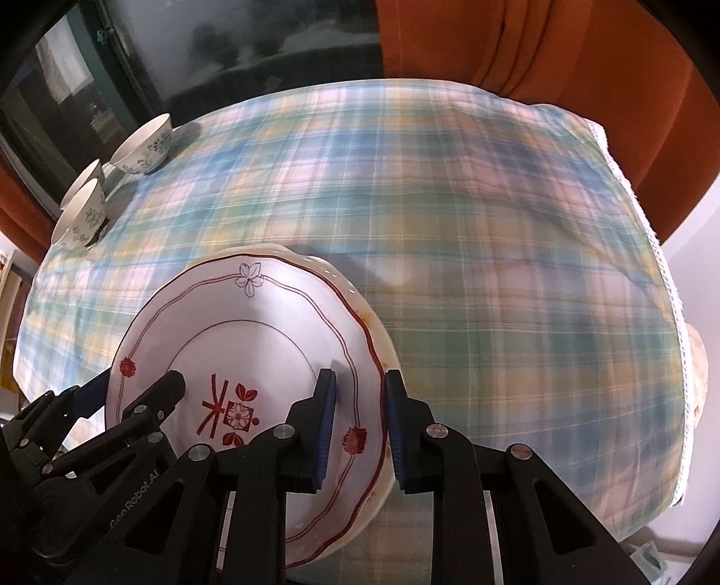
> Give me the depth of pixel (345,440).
That's 10.4 cm.
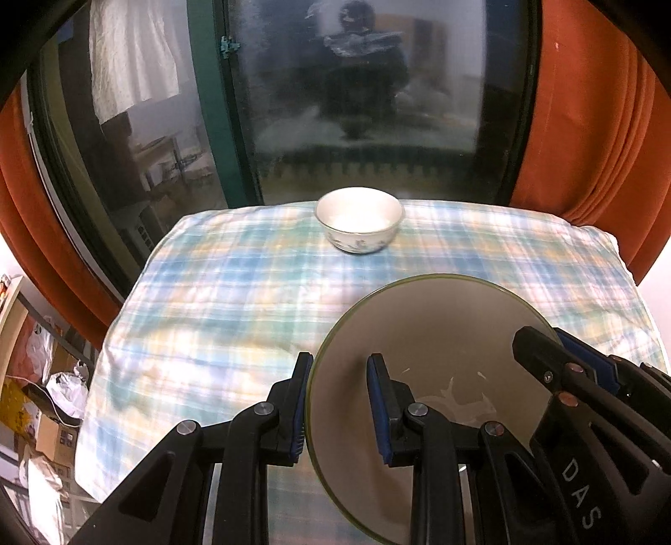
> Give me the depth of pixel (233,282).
That's 35.7 cm.
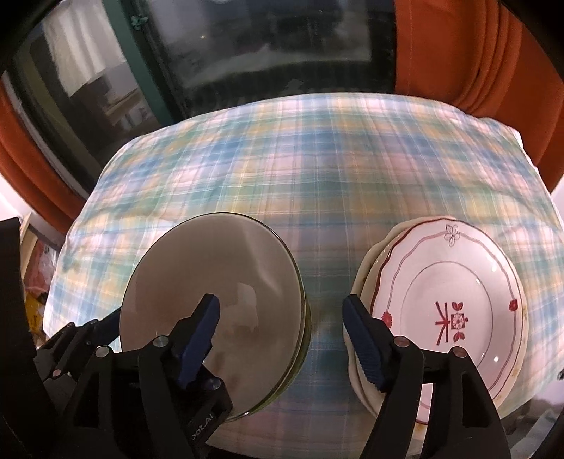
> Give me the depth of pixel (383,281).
That's 14.0 cm.
